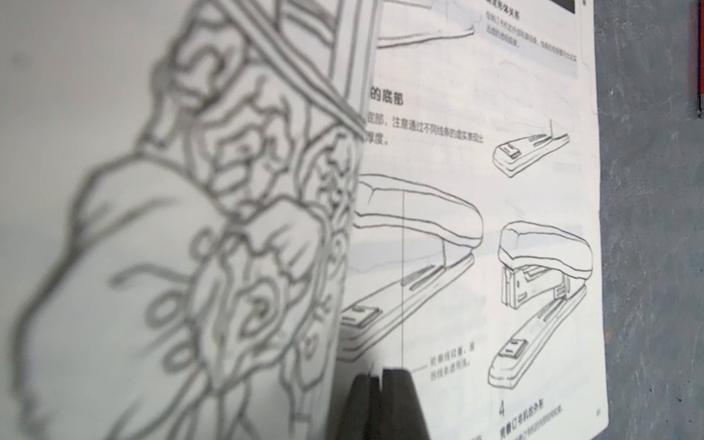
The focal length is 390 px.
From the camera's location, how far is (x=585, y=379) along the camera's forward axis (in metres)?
0.198

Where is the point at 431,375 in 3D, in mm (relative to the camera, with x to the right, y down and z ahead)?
(25, 43, 124)

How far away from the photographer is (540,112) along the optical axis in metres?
0.155

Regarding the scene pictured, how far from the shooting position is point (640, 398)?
0.261 metres

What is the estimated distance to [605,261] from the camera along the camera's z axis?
22.7cm

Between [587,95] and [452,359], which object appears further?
[587,95]

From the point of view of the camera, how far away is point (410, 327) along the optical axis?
0.116 m

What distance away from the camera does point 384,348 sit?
110 millimetres

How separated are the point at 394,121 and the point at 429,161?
0.018m

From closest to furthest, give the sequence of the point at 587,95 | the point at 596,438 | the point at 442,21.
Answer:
the point at 442,21 < the point at 587,95 < the point at 596,438

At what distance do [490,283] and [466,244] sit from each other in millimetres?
19

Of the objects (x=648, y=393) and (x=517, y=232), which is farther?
(x=648, y=393)

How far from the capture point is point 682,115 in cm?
36.1

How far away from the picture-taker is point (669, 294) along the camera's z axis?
12.22 inches

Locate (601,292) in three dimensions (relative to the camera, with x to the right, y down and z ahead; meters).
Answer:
(0.135, 0.036, 0.209)

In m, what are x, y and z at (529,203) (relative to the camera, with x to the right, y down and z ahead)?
(0.070, -0.006, 0.151)

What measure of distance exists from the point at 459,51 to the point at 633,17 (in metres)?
0.257

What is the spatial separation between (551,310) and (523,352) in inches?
1.03

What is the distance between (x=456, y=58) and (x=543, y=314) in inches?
4.15

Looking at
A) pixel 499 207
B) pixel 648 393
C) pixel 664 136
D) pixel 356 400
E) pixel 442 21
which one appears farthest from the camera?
pixel 664 136

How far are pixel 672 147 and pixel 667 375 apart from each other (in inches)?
7.04

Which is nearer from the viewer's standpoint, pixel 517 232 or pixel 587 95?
pixel 517 232

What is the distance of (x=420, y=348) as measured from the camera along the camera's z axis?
0.391 feet
